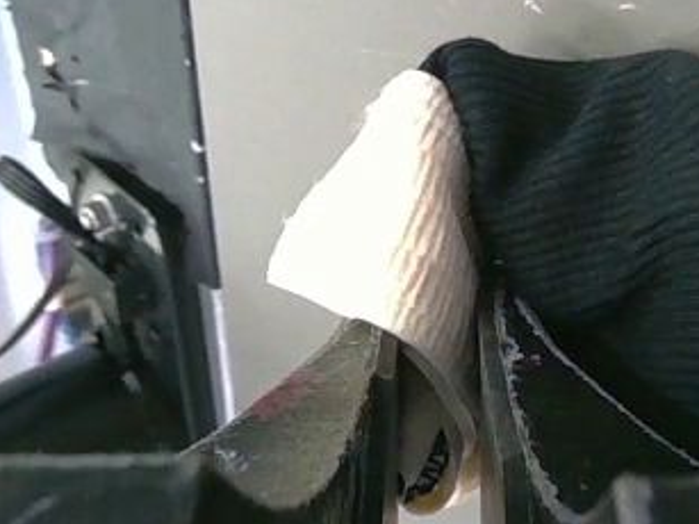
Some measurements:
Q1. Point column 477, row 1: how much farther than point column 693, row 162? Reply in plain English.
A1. Compared with point column 693, row 162, point column 477, row 1 is farther from the lens by 4.1 cm.

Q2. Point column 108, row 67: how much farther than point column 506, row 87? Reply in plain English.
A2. Compared with point column 506, row 87, point column 108, row 67 is farther from the lens by 15.3 cm.

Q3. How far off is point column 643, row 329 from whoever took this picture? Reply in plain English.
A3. The picture puts point column 643, row 329 at a depth of 11.2 cm.

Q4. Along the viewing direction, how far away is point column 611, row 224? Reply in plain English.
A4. Relative to the camera, point column 611, row 224 sits at a depth of 11.3 cm.

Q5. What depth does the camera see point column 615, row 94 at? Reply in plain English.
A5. Point column 615, row 94 appears at a camera distance of 11.3 cm.

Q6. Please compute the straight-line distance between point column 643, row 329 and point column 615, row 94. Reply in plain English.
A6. The real-world distance between point column 643, row 329 and point column 615, row 94 is approximately 3.1 cm.

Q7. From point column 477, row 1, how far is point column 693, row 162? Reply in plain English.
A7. Measured in 3D, the distance from point column 477, row 1 to point column 693, row 162 is 5.6 cm.

